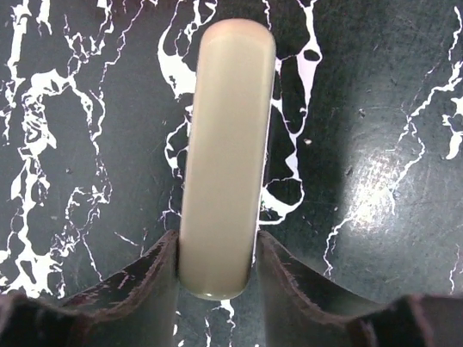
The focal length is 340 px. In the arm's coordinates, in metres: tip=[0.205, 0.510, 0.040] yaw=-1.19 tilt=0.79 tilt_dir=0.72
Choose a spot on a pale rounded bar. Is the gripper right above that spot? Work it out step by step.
Pale rounded bar: pixel (229, 134)
Spot straight below the gripper: (219, 242)
Gap right in the image ≈ 0.009 m
Gap up in the image ≈ 0.046 m
Image right, in the arm's axes = (cos(yaw), sin(yaw)) = (cos(-1.19), sin(-1.19)) = (0.372, -0.928)
Image up, in the arm's axes = (-sin(yaw), cos(yaw)) = (0.928, 0.372)
Move = gap right × image right + gap up × image up = 0.009 × (0.372, -0.928) + 0.046 × (0.928, 0.372) = (0.046, 0.009) m
New position = tip + move = (0.205, 0.510) + (0.046, 0.009) = (0.251, 0.519) m
Distance to move = √(0.046² + 0.009²) = 0.047 m
Lined up (within 0.02 m)? 0.047 ≥ 0.02, so no
